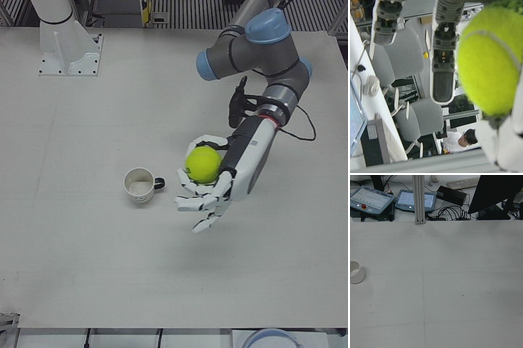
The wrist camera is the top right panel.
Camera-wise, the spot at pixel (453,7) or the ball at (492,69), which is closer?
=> the ball at (492,69)
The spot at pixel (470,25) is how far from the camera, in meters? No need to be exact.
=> about 0.11 m
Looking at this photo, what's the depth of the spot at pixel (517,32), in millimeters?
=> about 94 mm
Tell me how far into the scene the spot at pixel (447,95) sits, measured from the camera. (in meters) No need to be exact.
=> about 0.24 m
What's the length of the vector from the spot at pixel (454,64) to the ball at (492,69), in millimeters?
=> about 113 mm
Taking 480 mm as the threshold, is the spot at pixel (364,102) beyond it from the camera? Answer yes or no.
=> yes
